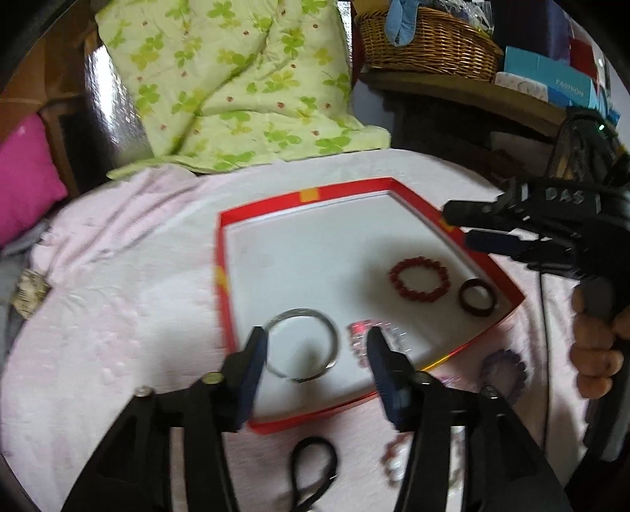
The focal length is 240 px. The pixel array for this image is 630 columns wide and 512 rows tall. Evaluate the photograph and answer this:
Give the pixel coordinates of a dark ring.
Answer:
(477, 297)

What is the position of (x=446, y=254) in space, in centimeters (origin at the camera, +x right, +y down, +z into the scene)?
(15.6, -1.9, 25.5)

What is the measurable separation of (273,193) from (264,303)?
0.814 ft

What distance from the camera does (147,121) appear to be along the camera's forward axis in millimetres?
522

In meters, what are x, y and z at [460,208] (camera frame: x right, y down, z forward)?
(0.099, -0.042, 0.138)

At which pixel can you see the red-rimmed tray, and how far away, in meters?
(347,188), 0.338 meters

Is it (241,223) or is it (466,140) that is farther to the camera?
(466,140)

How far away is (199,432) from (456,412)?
80 millimetres

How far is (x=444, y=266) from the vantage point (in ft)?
0.789

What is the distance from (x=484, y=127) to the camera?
1.979ft

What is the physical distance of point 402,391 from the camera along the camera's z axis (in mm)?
72

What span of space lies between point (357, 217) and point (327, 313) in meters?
0.158

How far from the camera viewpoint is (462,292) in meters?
0.208

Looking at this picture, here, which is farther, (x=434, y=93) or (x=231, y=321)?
(x=434, y=93)

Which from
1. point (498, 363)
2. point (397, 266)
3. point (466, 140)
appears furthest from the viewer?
point (466, 140)

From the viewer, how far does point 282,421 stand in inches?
4.65

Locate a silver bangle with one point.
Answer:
(302, 345)

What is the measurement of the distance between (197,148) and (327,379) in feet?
2.356

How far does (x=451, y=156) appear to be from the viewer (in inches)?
31.16

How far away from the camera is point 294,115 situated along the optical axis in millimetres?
622
